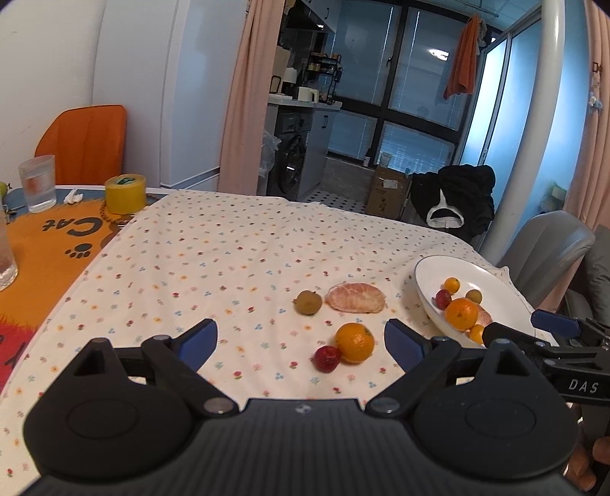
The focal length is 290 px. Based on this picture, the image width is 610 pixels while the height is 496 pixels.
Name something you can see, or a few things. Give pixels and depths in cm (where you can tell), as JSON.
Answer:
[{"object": "yellow tape roll", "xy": [125, 194], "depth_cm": 40.4}, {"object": "small red fruit", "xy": [327, 359], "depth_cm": 24.2}, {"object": "orange cat mat", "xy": [42, 244]}, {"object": "green-brown fruit", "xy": [308, 301], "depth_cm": 29.8}, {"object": "grey chair", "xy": [549, 240]}]

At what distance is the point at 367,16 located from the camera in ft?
6.705

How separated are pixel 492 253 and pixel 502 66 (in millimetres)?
1380

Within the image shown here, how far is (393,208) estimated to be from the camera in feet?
8.056

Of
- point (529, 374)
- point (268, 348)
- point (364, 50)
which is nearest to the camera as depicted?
point (529, 374)

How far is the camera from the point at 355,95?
249.0 cm

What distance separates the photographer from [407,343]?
0.351 ft

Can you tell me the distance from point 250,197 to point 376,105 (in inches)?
96.76

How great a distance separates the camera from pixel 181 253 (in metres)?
0.358

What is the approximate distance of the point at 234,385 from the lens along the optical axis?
0.214m

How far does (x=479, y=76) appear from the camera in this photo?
176.3cm

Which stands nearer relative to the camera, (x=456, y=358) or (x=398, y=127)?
(x=456, y=358)

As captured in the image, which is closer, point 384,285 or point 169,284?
point 169,284

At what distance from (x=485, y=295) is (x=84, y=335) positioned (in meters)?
0.531

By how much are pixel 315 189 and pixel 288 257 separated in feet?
8.119

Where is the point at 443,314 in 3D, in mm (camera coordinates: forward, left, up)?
(338, -187, -79)

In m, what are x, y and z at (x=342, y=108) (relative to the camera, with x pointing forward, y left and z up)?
(2.575, -0.401, 1.475)

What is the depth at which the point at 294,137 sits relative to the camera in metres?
1.796
